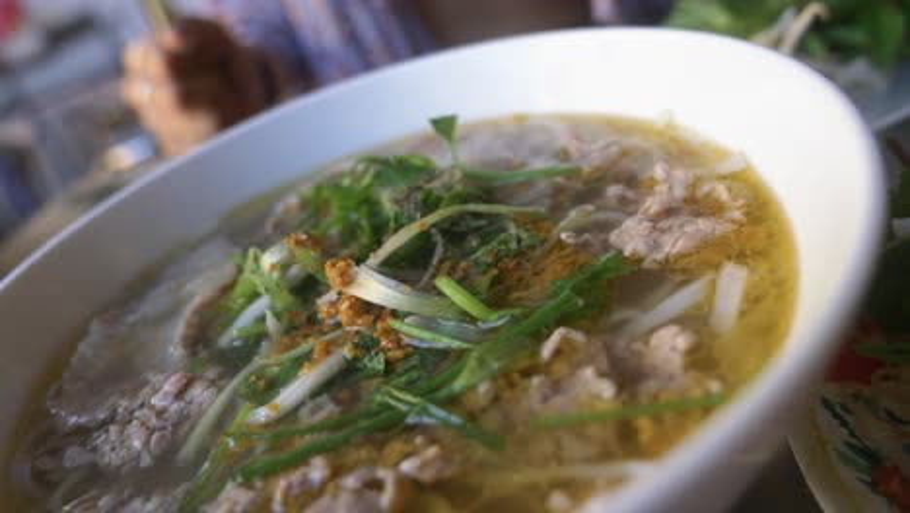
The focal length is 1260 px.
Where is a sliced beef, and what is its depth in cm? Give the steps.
Position in the image: (140, 339)
Opposite edges: (57, 422), (232, 247)
Size in pixels = sqrt((232 - 57)**2 + (422 - 247)**2) = 247 px
Actual size ~ 6.1 cm
Distance from the camera = focal length * actual size / size in pixels = 1260 * 6.1 / 247 = 31.1 cm
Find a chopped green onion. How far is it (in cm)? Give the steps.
Position in the image: (630, 410)
Opposite edges: (531, 424), (726, 399)
Size in pixels = sqrt((726 - 531)**2 + (424 - 399)**2) = 197 px
Actual size ~ 3.6 cm
Distance from the camera = focal length * actual size / size in pixels = 1260 * 3.6 / 197 = 23.0 cm
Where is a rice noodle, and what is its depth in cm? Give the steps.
Position in the image: (667, 307)
Opposite edges: (623, 335), (712, 278)
Size in pixels = sqrt((712 - 623)**2 + (335 - 278)**2) = 106 px
Actual size ~ 2.2 cm
Distance from the camera = focal length * actual size / size in pixels = 1260 * 2.2 / 106 = 26.2 cm
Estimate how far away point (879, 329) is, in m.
0.264
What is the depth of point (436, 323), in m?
0.267
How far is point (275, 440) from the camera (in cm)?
26.0
